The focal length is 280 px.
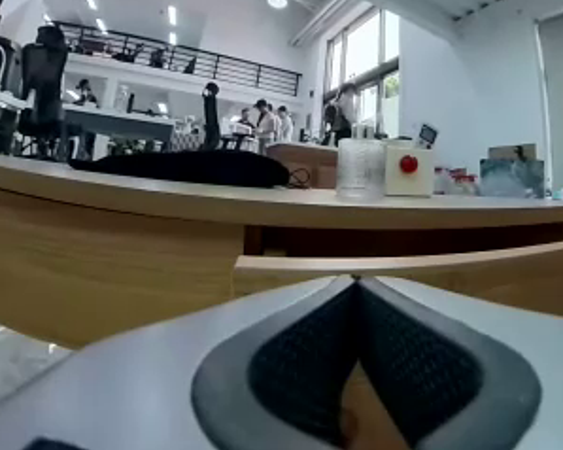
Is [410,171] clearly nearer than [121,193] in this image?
No

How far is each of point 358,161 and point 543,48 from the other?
3.848m

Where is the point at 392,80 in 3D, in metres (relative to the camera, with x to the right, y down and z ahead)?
(2.181, -2.875, 4.918)

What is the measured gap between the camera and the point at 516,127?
2.446m

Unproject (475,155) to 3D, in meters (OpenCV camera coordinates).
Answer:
(2.474, -0.778, 3.046)

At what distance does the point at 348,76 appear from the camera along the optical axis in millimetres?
5944

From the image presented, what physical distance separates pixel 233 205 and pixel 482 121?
3903mm

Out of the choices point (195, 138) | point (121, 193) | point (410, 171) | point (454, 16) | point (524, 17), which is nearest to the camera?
point (121, 193)

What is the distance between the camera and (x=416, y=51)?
3.766 meters

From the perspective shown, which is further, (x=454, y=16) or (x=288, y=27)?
(x=288, y=27)

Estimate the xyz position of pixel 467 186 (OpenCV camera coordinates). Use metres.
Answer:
(1.991, -0.327, 2.656)

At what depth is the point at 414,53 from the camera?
12.528 feet

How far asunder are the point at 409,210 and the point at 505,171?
2901 millimetres

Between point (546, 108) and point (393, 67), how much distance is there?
337.5 cm

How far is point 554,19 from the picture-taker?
1745 mm

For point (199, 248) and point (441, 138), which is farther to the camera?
point (441, 138)

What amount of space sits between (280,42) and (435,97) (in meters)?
4.276

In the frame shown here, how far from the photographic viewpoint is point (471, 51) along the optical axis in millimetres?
2798

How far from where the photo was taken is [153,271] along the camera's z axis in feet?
0.703

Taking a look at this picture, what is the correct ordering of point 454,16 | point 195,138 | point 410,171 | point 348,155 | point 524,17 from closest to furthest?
point 348,155 < point 410,171 < point 524,17 < point 454,16 < point 195,138

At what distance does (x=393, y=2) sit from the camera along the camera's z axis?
2.497 m

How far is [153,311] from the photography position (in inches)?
8.81

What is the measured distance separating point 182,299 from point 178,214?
0.226 ft
